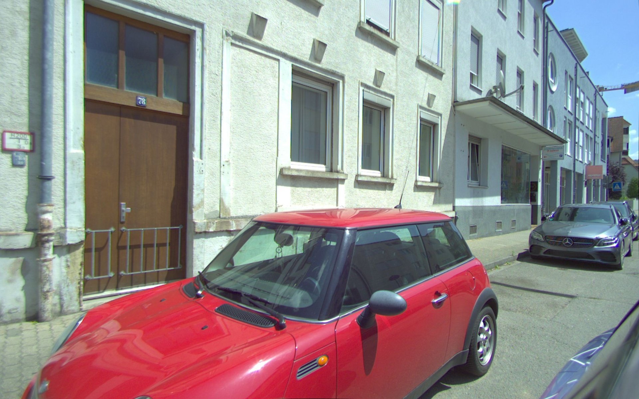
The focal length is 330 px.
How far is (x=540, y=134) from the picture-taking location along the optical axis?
1403cm

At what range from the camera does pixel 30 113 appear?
141 inches

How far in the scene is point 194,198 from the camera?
4770 mm

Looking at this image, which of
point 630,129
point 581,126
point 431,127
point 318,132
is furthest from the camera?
point 630,129

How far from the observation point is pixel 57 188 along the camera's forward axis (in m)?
3.75

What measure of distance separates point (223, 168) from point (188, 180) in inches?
20.9

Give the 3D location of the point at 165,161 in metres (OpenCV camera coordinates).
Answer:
(-2.13, -0.47, 4.69)

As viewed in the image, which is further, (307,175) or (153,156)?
(307,175)

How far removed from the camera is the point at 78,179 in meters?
3.85

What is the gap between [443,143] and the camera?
9.76m

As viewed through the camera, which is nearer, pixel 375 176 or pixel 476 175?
pixel 375 176

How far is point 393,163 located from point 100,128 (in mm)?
6052

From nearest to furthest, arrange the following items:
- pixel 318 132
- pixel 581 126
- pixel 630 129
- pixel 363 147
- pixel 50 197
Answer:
1. pixel 50 197
2. pixel 318 132
3. pixel 363 147
4. pixel 581 126
5. pixel 630 129

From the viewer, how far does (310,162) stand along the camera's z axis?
700 centimetres

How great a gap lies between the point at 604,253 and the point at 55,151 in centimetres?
1011

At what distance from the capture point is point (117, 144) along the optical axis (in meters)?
4.31

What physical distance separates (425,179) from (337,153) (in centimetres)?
365

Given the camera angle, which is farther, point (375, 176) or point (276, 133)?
point (375, 176)

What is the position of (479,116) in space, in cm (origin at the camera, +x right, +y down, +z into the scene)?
(553, -258, 1114)

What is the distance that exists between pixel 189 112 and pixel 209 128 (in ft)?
1.13

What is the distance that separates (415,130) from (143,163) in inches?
261

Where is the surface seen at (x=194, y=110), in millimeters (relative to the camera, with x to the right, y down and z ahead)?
(-1755, -1187, 4801)

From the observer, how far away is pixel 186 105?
4.82 meters
